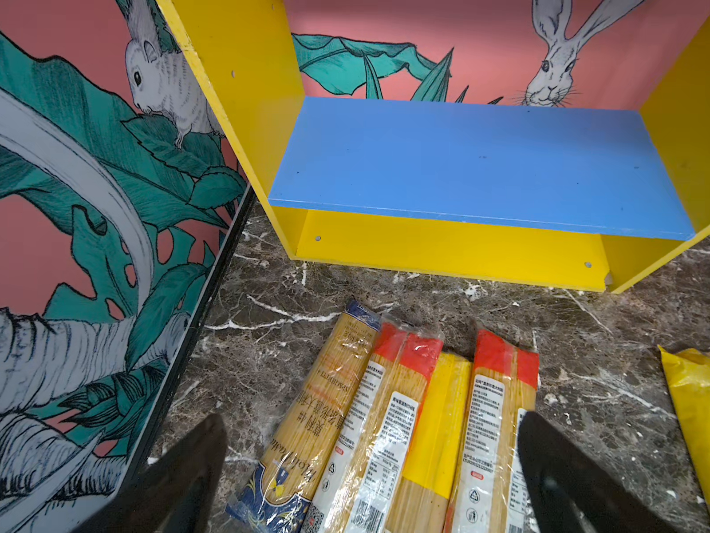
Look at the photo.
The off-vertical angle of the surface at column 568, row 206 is 89 deg.
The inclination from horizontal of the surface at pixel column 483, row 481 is 5 deg.
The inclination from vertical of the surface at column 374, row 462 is 86 deg.
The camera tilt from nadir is 30 deg.
